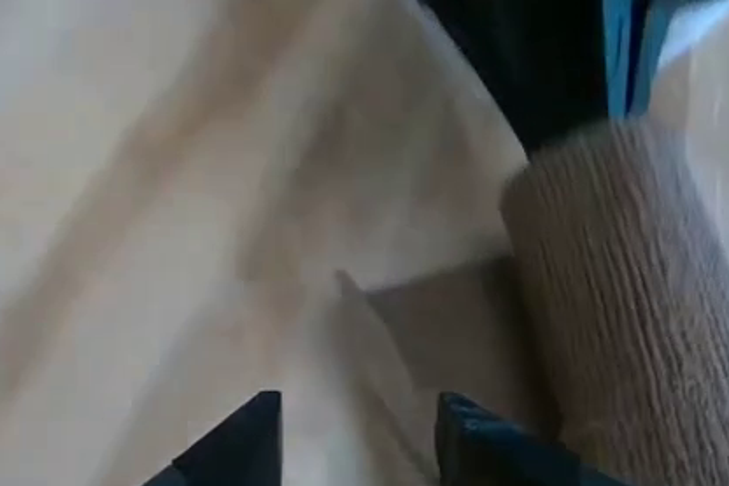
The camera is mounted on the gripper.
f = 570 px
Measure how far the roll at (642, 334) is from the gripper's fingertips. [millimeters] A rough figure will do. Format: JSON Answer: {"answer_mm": 64}
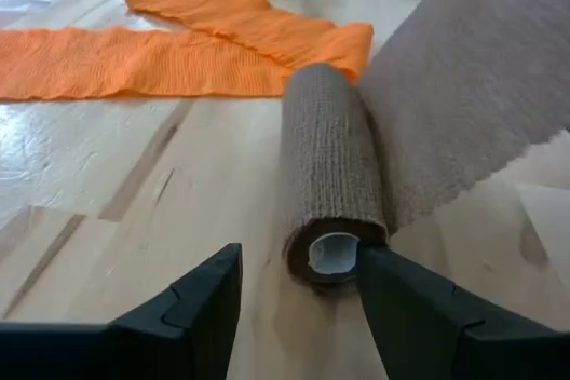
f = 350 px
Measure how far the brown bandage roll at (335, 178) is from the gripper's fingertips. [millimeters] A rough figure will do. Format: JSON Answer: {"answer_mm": 29}
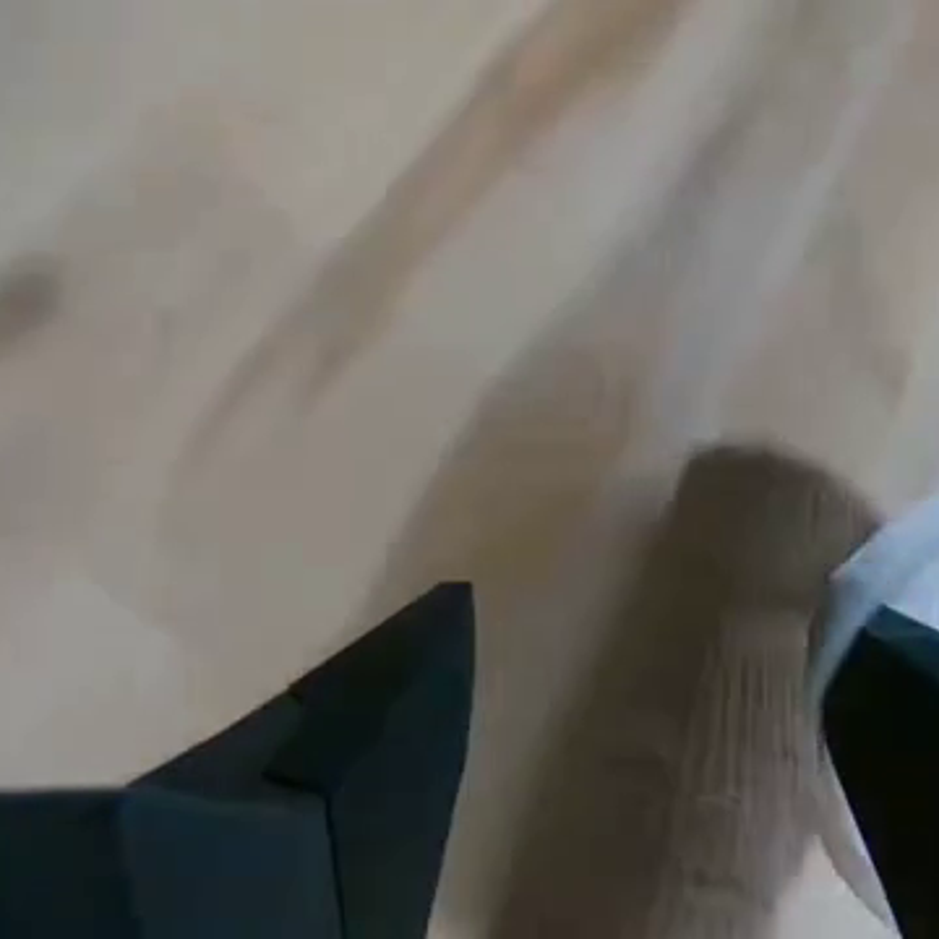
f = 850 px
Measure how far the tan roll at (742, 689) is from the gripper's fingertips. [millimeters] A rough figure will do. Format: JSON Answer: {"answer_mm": 82}
